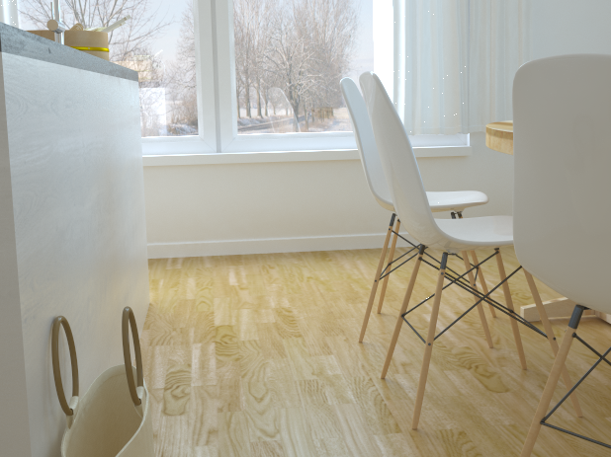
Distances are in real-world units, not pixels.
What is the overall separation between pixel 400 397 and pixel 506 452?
447 millimetres

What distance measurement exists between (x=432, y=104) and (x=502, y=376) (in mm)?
2290

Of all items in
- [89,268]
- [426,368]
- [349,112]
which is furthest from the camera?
[349,112]

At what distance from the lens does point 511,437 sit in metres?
2.14

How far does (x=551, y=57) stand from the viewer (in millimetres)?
1433

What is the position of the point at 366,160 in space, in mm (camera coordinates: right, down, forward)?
(203, -227, 2904)

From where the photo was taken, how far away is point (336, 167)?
15.4 ft

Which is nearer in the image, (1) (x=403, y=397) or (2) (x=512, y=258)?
(1) (x=403, y=397)

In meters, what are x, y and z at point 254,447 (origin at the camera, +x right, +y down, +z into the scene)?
(-0.12, 0.53, 2.13)

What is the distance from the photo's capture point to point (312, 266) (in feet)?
14.3

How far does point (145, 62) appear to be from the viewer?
4606 mm

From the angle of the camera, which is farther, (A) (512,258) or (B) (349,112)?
(A) (512,258)

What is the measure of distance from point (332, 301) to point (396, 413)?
50.7 inches

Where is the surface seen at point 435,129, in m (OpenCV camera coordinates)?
(0.69, -0.52, 4.60)

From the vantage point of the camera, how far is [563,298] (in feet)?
10.5

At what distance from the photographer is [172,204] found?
4.64 metres

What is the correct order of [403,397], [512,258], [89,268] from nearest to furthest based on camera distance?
[89,268], [403,397], [512,258]

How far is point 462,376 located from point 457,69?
7.75 feet

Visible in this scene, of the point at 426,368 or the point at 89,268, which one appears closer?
the point at 89,268

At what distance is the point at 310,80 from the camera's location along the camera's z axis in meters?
4.72

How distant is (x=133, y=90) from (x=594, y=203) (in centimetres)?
220

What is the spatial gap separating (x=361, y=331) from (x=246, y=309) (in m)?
0.66

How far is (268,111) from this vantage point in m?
4.72
